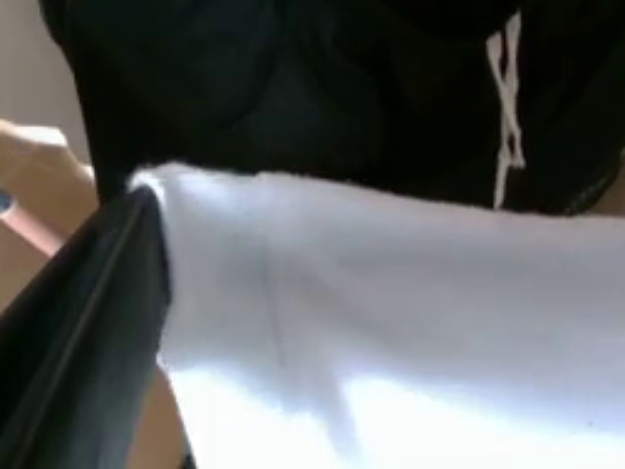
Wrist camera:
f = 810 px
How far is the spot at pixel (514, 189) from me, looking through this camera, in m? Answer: 0.624 metres from the camera.
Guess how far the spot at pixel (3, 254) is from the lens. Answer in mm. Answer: Roughly 1532 millimetres.
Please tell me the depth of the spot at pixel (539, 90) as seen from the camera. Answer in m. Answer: Roughly 0.567 metres.
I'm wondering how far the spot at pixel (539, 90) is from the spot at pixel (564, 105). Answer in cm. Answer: Approximately 3.1 centimetres.
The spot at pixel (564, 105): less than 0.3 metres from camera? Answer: no
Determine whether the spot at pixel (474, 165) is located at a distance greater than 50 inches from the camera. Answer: no
